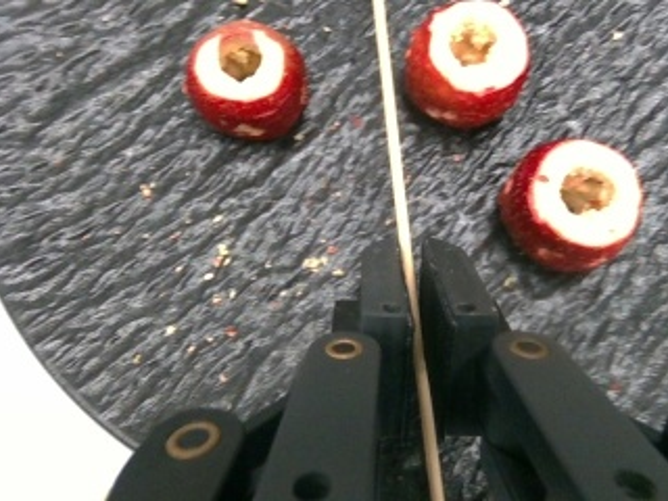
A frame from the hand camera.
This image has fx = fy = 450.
What's the length of the vector from the dark slate plate at pixel column 78, row 239 to the wooden skewer at pixel column 395, row 157? Measure in cm.

8.1 cm

Please tell me the depth of the wooden skewer at pixel column 395, row 157 as seen from the camera. Measure in cm.

12.1 cm

What's the 3D distance the spot at column 157, row 291 to the spot at column 406, row 255? Measure in cm.

6.0 cm

What depth would a depth sensor at the camera report for the spot at column 368, row 245? Measure in cm.

11.8 cm

distance the spot at column 573, row 153 and the spot at column 360, row 253
Measure in cm.

5.6 cm

What's the depth to the dark slate plate at pixel column 78, row 239? Measure in cm.

11.2 cm

